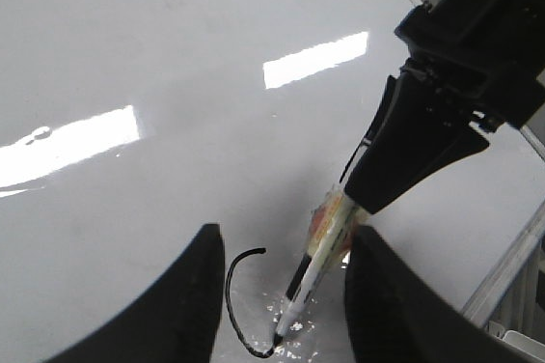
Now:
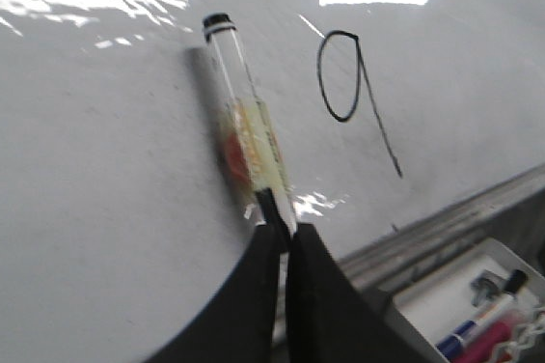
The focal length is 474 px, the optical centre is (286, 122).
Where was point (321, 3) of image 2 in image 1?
hidden
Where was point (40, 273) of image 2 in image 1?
out of view
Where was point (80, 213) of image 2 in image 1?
out of view
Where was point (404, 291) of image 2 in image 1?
out of view
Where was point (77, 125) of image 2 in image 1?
out of view
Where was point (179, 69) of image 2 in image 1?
out of view
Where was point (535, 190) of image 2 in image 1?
[492, 310]
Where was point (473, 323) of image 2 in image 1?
out of view
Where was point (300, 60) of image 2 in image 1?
hidden
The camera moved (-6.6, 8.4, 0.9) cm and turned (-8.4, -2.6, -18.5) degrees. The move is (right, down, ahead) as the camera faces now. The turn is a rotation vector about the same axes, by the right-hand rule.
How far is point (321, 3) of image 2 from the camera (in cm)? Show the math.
Match in image 1: hidden, so can't triangulate
Estimated depth ≈ 28.3 cm
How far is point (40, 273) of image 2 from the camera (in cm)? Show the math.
Match in image 1: out of view, so can't triangulate
Estimated depth ≈ 16.9 cm
